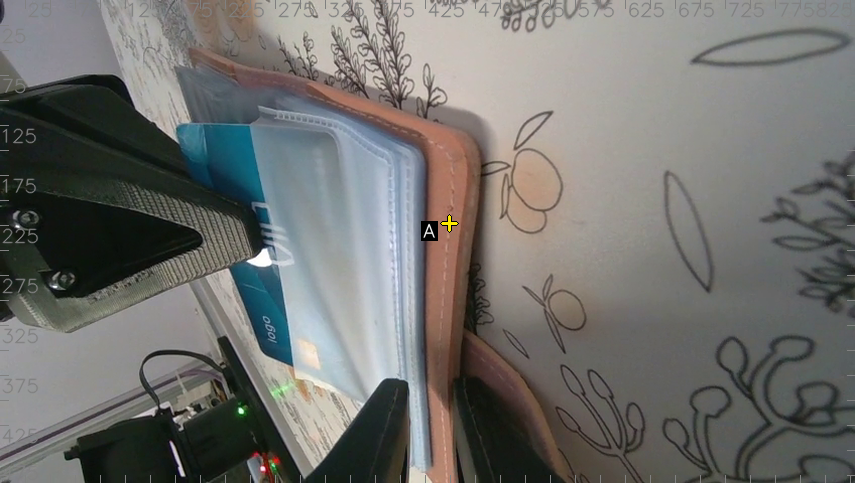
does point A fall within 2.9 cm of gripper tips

No.

